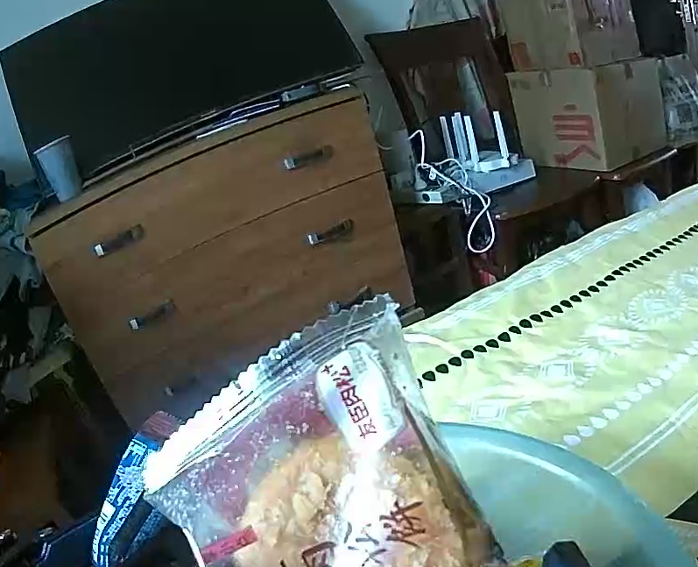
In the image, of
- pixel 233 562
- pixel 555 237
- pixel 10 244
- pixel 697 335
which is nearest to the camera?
pixel 233 562

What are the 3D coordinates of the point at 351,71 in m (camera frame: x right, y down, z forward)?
(-0.003, -0.541, 1.288)

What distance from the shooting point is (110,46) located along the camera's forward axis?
1148 millimetres

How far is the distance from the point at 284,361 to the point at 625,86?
5.448 ft

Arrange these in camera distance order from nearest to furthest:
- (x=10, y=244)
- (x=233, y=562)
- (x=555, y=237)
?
1. (x=233, y=562)
2. (x=10, y=244)
3. (x=555, y=237)

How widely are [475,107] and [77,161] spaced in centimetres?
114.4

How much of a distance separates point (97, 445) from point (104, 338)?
251 millimetres

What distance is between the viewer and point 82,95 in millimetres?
1111

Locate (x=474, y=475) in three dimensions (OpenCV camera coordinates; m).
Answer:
(0.085, 0.129, 0.342)

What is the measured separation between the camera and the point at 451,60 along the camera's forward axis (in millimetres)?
1564

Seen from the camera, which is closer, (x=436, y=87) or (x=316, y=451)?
(x=316, y=451)

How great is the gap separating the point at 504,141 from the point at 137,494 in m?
1.410

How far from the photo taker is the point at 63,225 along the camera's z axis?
95.6 centimetres

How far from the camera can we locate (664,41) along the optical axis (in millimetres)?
1570

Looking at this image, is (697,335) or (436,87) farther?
(436,87)

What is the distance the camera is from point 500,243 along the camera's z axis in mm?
1334

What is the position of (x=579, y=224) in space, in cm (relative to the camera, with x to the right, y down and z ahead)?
(64.5, -19.1, 143.6)

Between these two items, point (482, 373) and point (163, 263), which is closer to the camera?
point (482, 373)

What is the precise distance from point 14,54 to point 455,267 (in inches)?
52.81

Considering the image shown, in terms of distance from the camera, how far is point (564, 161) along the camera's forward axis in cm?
150.8

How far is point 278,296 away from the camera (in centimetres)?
118.8

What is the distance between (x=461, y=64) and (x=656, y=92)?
648 mm

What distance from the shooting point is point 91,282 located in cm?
100.6
